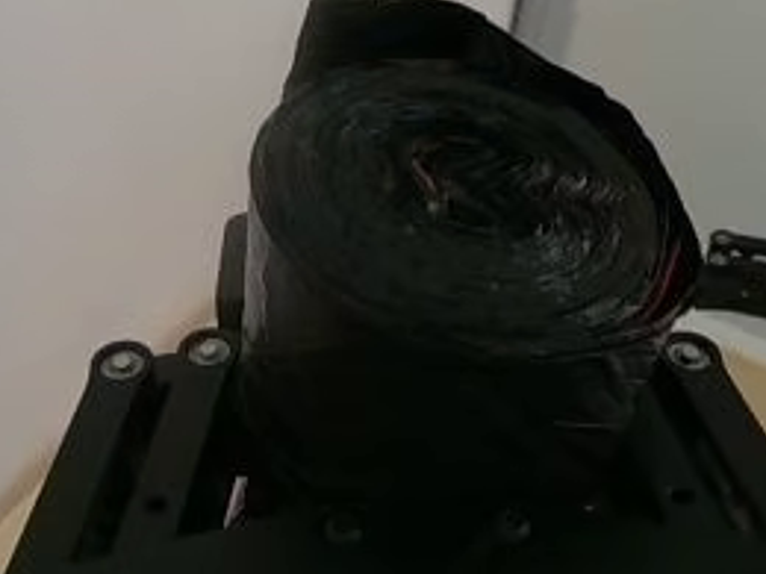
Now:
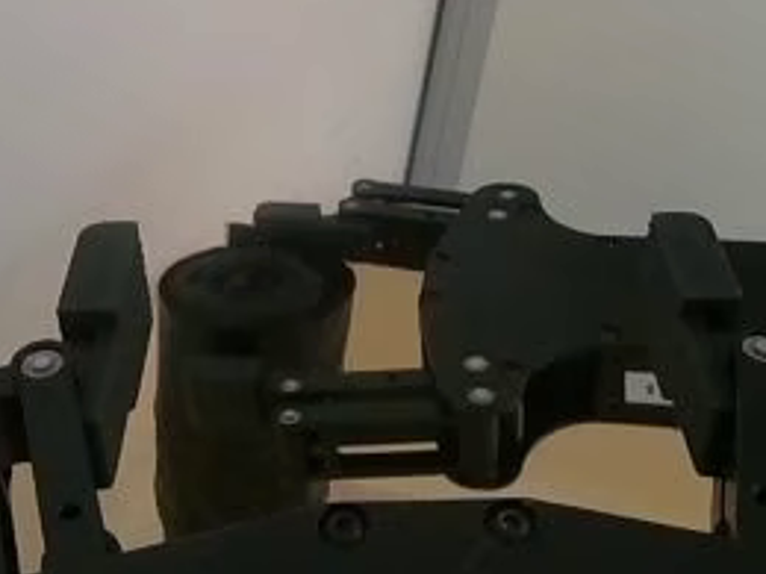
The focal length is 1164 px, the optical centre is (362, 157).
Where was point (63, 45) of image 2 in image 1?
[184, 31]
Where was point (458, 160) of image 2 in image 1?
hidden
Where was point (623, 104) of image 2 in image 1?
[691, 119]
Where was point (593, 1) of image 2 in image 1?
[665, 18]
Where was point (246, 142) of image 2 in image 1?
hidden
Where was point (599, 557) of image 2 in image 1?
on the gripper
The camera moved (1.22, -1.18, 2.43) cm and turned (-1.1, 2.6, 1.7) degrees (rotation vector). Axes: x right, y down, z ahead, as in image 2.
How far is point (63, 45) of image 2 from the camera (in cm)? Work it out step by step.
Same point in image 1: (184, 31)
Lens distortion: small
Without the rotation = (184, 31) rotated by (1.1, -2.6, -1.7) degrees = (125, 13)
Parallax in x = 125 - 63 = 62 px
Pixels from centre = 125 - 362 = -237 px
Depth = (focal length * move right - pixels from centre * move ahead) / parallax = (1164 * 1.22 - (-237) * 2.43) / 62 = (1420.08 - (-575.91)) / 62 = 1995.99 / 62 = 32.2 cm
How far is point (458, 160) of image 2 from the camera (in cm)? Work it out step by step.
Same point in image 1: hidden, so can't triangulate
Depth ≈ 81.1 cm
